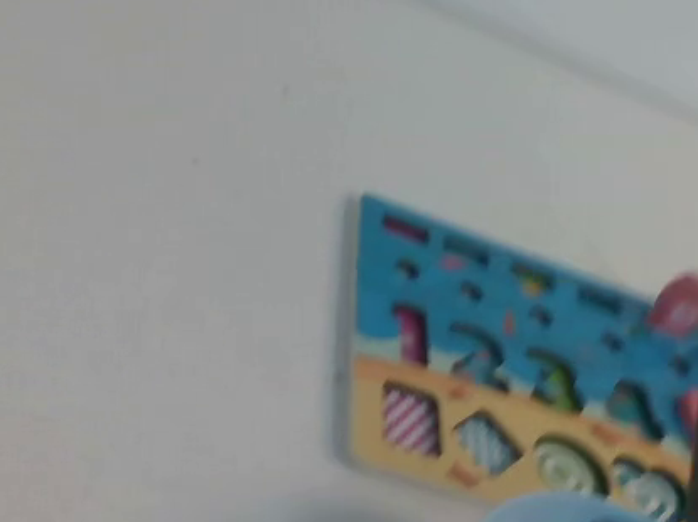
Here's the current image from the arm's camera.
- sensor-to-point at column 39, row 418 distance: 0.34 meters.
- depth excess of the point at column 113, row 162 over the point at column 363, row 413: 0.07 meters.
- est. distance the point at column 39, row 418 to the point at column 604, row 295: 0.30 meters.
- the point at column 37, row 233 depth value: 0.40 meters.
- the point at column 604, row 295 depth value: 0.53 meters.
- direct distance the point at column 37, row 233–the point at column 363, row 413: 0.14 meters.
